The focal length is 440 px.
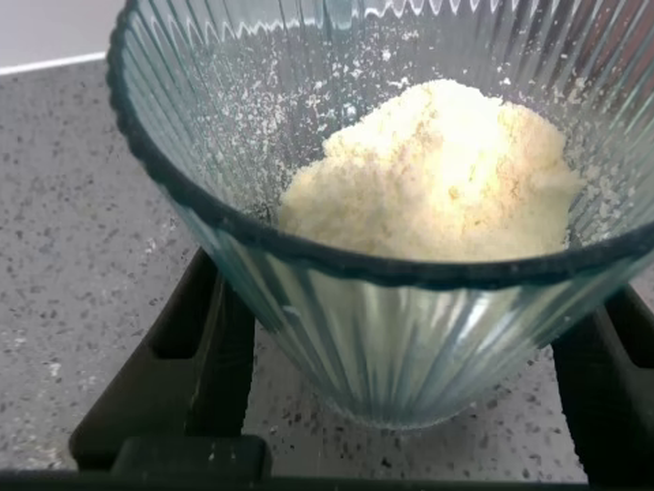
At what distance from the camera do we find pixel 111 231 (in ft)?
0.689

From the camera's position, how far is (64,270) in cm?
20.3

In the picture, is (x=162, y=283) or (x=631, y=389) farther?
(x=162, y=283)

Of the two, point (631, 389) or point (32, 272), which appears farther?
point (32, 272)

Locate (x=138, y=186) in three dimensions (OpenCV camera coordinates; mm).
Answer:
(-91, -29, 221)

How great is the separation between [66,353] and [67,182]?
0.089 meters

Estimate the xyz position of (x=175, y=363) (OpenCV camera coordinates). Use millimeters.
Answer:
(-26, 20, 78)

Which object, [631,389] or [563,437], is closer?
[631,389]

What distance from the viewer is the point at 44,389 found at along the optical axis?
0.178 meters

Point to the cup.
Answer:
(435,347)

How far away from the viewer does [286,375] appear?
171 millimetres

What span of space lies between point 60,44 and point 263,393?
0.764 ft

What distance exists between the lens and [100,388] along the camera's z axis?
17.6cm

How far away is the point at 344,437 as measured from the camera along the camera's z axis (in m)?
0.158

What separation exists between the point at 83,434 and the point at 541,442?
0.145 meters

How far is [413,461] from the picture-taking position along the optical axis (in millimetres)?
152

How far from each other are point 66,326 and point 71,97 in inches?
5.44

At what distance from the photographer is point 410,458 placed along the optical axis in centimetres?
15.2
